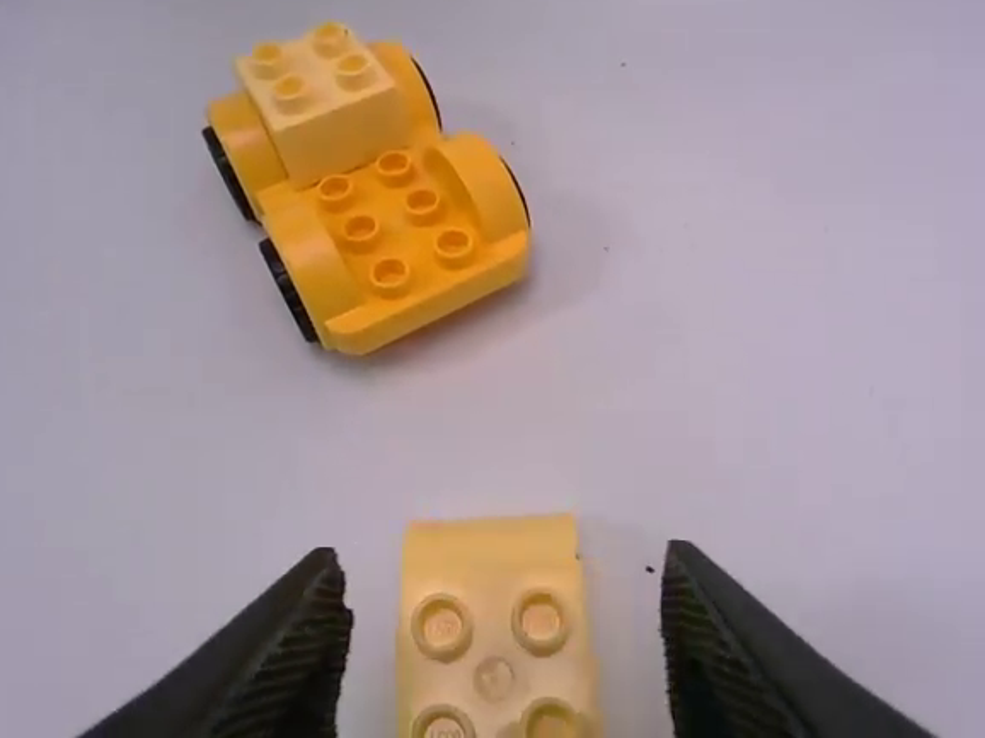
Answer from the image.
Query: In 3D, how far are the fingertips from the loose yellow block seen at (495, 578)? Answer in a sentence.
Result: Right now, the loose yellow block seen at (495, 578) is 15 mm from the gripper tips.
